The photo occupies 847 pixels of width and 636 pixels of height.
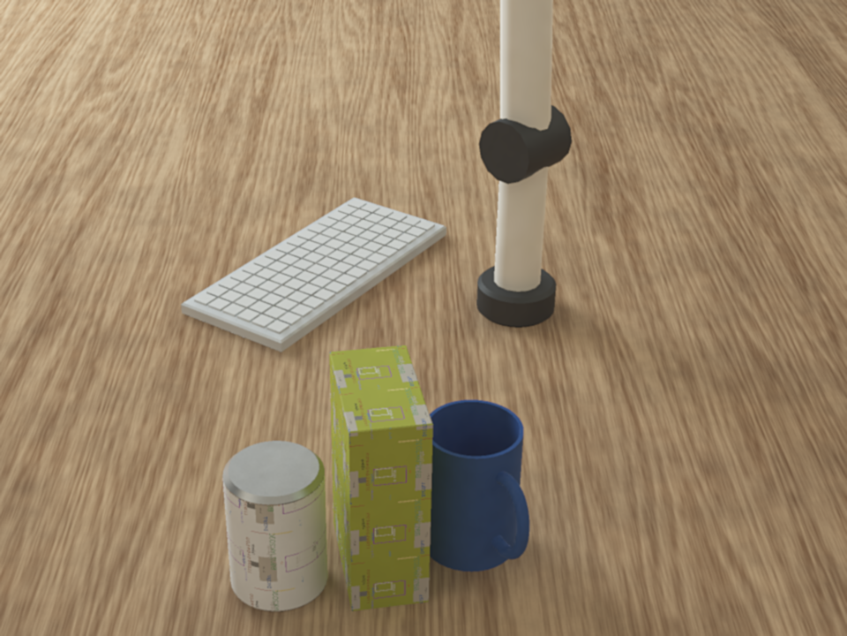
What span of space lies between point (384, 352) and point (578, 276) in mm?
491

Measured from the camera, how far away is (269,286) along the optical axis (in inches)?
54.20

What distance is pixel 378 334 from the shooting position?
1.332 metres

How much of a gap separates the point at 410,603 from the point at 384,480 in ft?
0.402

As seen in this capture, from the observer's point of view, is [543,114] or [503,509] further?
[543,114]

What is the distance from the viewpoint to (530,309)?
4.377 ft

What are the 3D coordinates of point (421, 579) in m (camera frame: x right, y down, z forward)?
(-0.002, 0.195, 0.991)

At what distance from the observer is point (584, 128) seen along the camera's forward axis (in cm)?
179.0

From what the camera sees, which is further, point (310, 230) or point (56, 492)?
point (310, 230)

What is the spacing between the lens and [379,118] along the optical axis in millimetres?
1807

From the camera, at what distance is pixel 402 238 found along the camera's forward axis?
1.472 metres

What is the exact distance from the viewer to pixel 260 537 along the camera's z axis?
95.2cm

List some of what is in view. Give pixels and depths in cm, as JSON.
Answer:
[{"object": "box", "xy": [381, 476], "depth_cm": 93.4}, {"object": "keyboard", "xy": [313, 273], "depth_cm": 140.4}]

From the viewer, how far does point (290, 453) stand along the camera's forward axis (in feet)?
3.215

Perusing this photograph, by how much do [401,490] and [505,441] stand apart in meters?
0.131

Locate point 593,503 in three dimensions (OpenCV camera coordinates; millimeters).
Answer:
(142, 155, 1110)

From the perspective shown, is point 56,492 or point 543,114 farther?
point 543,114

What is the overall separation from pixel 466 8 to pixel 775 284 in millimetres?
972
